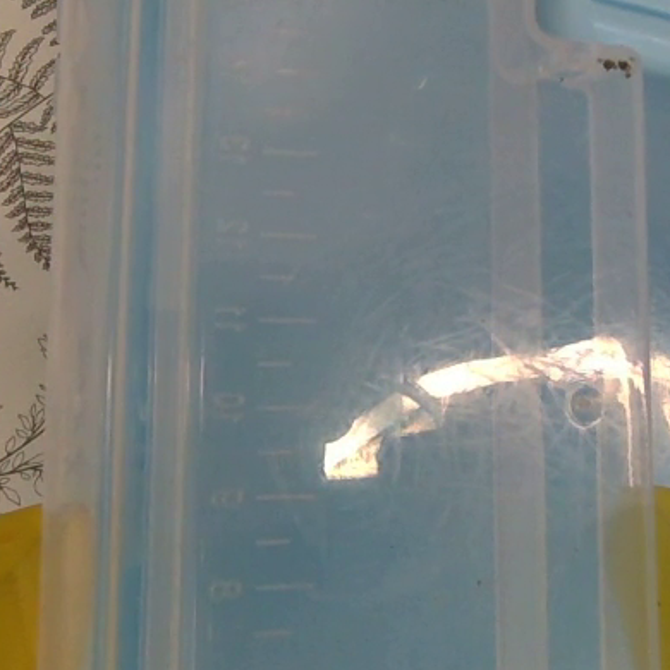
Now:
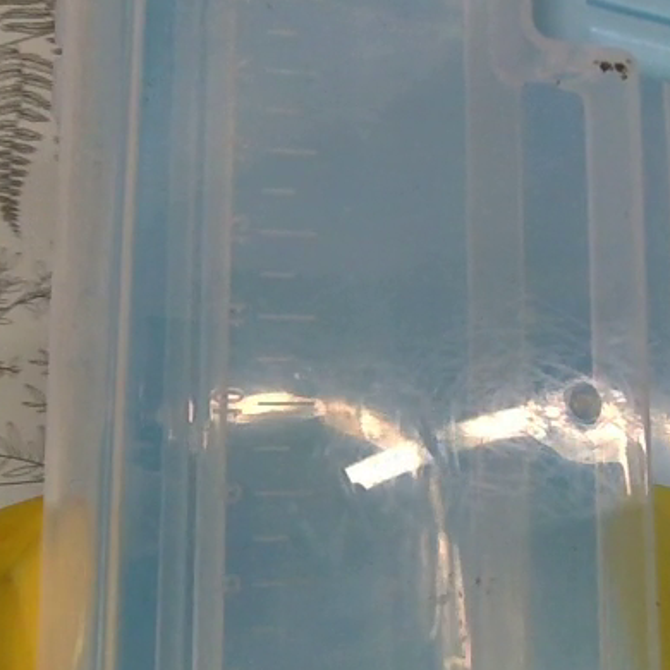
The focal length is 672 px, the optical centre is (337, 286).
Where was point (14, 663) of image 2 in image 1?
on the gripper
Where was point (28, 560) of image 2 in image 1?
on the gripper
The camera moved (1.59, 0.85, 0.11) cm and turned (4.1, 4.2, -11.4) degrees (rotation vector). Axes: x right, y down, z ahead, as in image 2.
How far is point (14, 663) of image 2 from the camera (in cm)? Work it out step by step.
In image 1: it moves with the camera, so can't triangulate
Estimated depth ≈ 7.5 cm
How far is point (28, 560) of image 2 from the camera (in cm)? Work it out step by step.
In image 1: it moves with the camera, so can't triangulate
Estimated depth ≈ 7.8 cm
